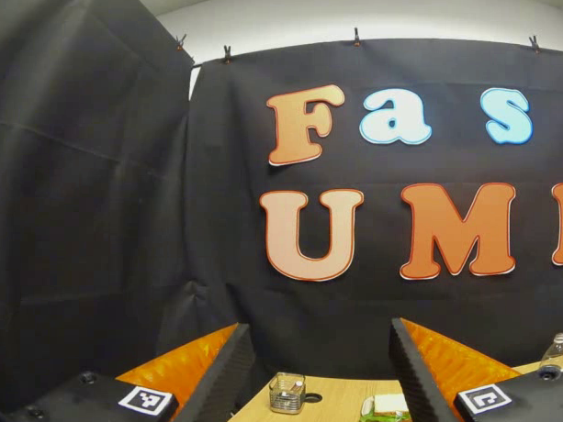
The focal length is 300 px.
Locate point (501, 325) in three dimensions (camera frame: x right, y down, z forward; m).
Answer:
(0.666, 0.426, 0.662)

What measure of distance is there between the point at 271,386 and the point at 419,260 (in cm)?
56.2

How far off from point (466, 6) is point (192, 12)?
2957 mm

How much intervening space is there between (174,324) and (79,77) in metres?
0.818

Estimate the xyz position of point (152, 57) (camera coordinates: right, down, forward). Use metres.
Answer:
(-0.483, -0.611, 0.849)

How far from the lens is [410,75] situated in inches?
36.11

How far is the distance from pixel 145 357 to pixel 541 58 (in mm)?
1881

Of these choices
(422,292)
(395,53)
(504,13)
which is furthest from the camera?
(504,13)

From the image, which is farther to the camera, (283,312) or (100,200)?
(283,312)

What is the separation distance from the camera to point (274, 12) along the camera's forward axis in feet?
7.218

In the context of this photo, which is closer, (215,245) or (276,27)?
(215,245)

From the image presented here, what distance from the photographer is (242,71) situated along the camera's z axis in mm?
1177

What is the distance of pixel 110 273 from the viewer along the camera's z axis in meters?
0.608

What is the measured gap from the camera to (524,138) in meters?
0.700

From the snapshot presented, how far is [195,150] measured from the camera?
3.440ft

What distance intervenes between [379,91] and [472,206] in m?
0.566

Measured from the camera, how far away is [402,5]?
1.801 m

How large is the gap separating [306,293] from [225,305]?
0.930 feet

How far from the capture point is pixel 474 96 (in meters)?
0.799

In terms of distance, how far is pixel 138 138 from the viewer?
0.785 m

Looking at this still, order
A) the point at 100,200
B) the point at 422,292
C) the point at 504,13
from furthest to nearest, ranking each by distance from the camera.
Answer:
the point at 504,13, the point at 422,292, the point at 100,200

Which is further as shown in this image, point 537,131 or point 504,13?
point 504,13

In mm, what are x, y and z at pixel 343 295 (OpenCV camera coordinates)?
(182, 292, 835)
